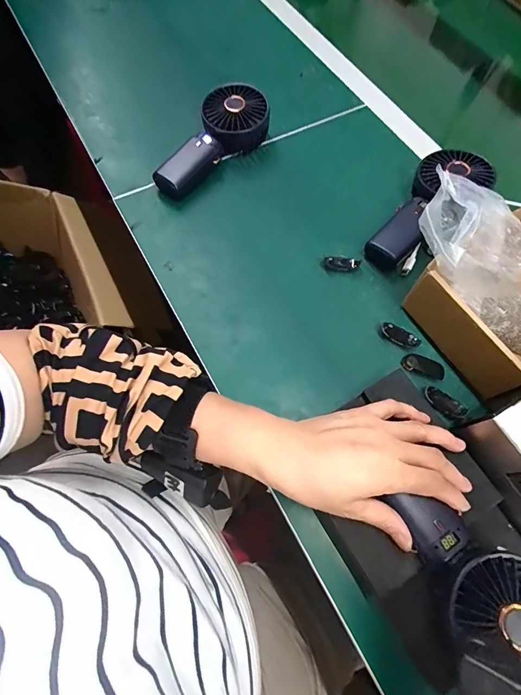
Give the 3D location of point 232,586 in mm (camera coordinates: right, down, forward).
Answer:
(-31, 258, 381)

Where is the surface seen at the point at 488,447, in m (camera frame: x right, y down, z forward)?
(0.201, 0.088, 0.311)

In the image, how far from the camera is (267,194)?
18.51 inches

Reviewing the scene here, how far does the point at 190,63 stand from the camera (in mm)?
824

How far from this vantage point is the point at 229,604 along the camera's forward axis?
36.6cm

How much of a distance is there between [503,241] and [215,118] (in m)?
0.38

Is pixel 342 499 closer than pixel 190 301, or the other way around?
pixel 342 499

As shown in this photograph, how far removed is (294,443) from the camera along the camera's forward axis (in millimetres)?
262

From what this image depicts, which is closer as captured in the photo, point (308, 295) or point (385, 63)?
point (308, 295)

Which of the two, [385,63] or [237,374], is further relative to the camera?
[385,63]

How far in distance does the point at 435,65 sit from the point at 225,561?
1.32m

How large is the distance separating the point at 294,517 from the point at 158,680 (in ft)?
0.48

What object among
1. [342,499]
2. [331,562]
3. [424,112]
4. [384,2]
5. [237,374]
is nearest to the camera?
[342,499]

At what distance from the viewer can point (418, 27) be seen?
895 mm

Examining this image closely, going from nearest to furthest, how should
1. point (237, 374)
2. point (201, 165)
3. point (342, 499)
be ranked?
point (342, 499) → point (237, 374) → point (201, 165)

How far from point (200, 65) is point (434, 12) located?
1.873 ft

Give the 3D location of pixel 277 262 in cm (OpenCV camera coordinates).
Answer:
(2.0, -10.3, 42.9)

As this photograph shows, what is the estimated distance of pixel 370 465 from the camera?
25.9 cm

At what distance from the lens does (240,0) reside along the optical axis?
0.76 meters

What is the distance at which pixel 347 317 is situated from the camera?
0.40m

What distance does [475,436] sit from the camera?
0.31 meters

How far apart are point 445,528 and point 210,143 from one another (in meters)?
0.50

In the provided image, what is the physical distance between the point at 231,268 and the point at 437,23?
0.95 m
